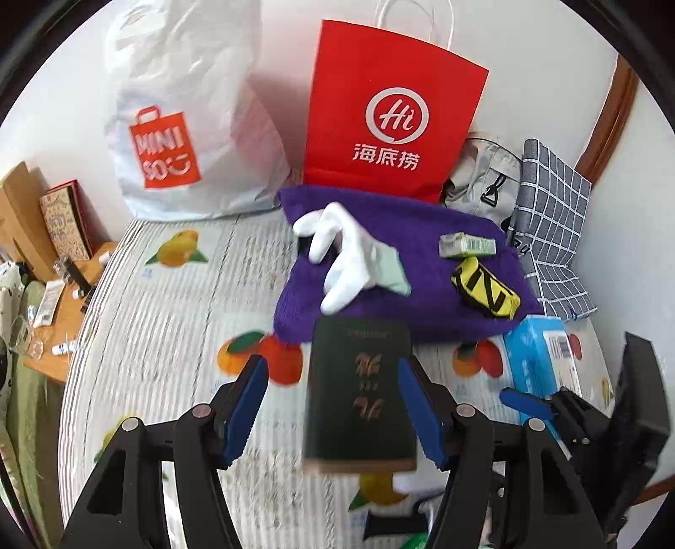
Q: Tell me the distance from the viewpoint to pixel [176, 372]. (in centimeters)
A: around 20.8 centimeters
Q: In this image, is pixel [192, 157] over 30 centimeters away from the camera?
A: no
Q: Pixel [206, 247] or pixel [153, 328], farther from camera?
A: pixel [206, 247]
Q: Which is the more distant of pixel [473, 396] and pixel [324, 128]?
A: pixel [324, 128]
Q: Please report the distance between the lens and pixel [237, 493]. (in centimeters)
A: around 15.8 centimeters
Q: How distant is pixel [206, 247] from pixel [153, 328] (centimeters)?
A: around 12.1 centimeters
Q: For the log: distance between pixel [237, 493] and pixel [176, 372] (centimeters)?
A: around 12.5 centimeters
